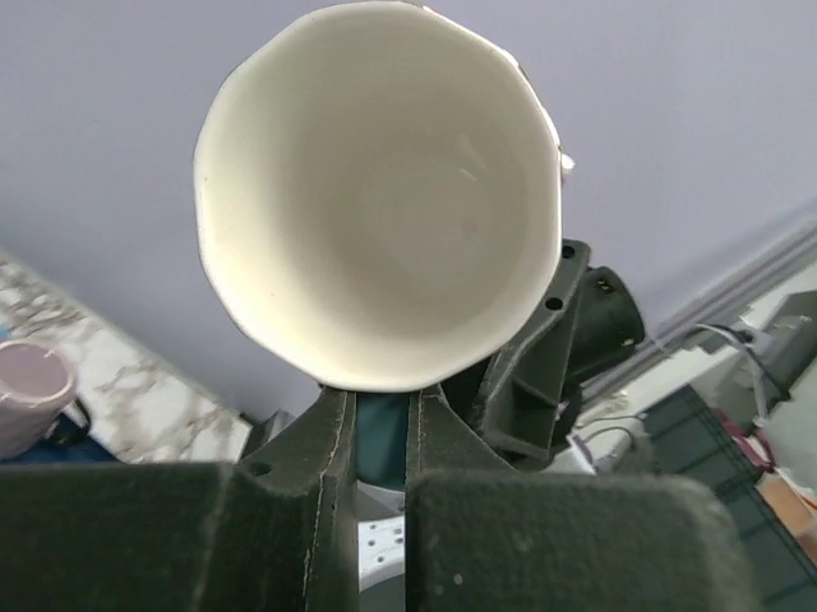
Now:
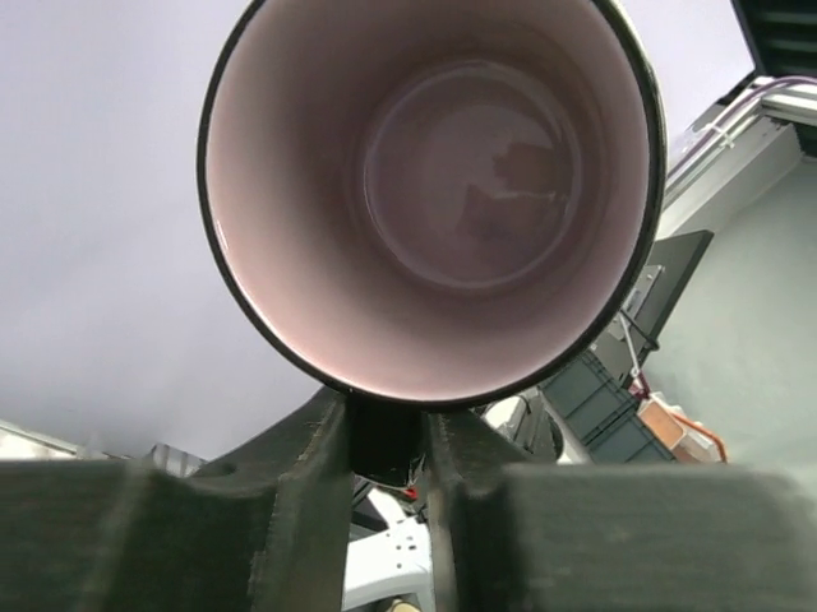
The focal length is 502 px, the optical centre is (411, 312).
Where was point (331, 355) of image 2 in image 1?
moved
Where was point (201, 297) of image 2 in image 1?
hidden
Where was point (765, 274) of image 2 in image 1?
out of view
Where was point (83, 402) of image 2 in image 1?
[228, 361]
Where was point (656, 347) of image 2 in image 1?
[788, 398]
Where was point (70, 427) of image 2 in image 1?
[215, 381]
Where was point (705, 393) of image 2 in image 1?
out of view
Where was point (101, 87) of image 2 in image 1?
hidden
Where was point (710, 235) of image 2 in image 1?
out of view
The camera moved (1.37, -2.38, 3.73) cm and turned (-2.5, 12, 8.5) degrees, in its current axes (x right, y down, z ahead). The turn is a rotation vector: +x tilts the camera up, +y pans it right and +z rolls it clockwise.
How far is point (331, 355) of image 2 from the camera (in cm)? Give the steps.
Same point in image 1: it moved, so can't triangulate
Estimated depth ~ 11.2 cm
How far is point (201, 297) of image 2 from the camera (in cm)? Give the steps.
Same point in image 1: hidden, so can't triangulate
Estimated depth ~ 61.7 cm
